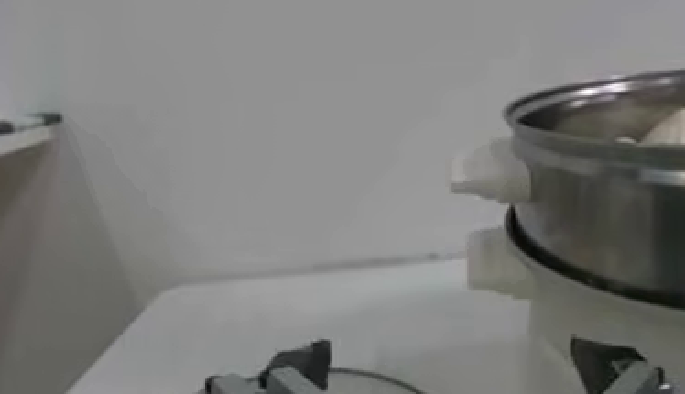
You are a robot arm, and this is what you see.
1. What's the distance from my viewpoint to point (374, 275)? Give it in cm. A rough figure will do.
71 cm
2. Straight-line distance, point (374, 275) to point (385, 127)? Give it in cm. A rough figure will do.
17 cm
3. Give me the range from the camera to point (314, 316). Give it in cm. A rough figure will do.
63 cm
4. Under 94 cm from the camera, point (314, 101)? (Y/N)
Y
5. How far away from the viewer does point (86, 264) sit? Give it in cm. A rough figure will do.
79 cm
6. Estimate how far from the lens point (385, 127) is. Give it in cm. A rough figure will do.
69 cm
